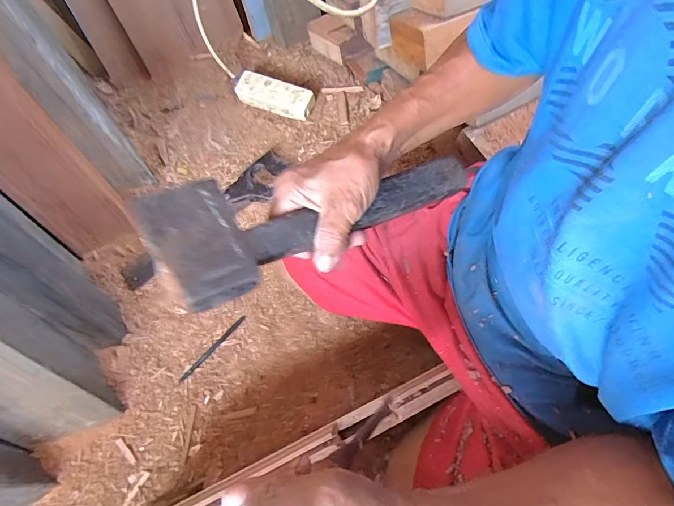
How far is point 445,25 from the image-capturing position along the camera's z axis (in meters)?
0.608

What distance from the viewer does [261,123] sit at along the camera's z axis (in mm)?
850

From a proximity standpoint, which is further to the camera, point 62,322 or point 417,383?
point 62,322

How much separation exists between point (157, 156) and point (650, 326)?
81.4cm

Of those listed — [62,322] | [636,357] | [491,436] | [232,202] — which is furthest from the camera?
[232,202]

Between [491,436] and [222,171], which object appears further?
[222,171]

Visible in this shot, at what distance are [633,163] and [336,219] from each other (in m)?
0.214

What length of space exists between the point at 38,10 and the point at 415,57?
67.2cm

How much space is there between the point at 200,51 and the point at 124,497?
2.725ft

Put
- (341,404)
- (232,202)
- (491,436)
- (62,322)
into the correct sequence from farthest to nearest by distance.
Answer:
(232,202) > (341,404) > (62,322) > (491,436)

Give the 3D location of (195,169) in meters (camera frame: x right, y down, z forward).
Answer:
(-0.270, -0.163, 0.810)

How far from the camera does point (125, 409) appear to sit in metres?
0.661

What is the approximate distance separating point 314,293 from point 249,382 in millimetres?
195

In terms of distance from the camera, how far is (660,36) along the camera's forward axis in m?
0.188

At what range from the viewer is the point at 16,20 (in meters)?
0.561

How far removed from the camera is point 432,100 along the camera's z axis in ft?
1.256

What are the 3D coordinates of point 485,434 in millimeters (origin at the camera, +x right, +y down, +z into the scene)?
(173, 208, 470)

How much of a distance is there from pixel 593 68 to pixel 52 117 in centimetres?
69.2

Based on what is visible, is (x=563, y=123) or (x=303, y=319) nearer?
(x=563, y=123)

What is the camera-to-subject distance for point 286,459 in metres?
0.492

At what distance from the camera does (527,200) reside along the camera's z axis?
32.6cm

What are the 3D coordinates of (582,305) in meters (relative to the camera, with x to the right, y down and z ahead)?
(0.184, 0.039, 0.298)

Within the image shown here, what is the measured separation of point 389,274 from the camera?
545mm
